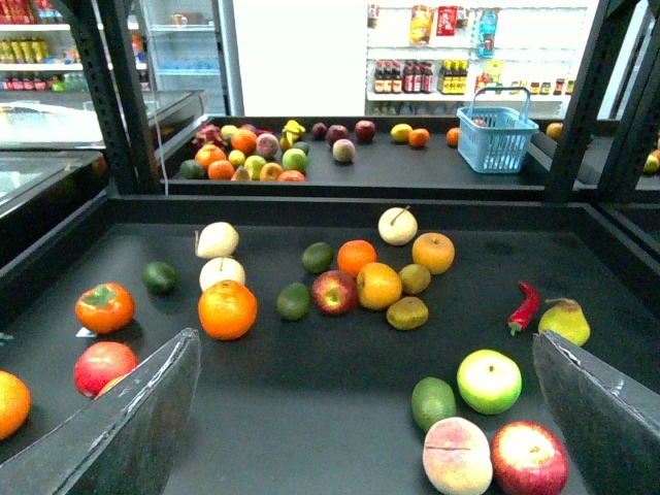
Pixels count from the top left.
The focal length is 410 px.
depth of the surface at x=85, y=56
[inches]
around 35.1 inches

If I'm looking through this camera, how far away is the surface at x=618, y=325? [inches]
around 28.2 inches

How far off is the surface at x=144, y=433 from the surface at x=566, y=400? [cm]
around 8.9 centimeters

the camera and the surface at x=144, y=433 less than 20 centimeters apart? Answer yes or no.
yes

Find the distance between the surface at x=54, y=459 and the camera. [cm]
around 6.1 centimeters

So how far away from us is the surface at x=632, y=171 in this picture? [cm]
around 99.7 centimeters

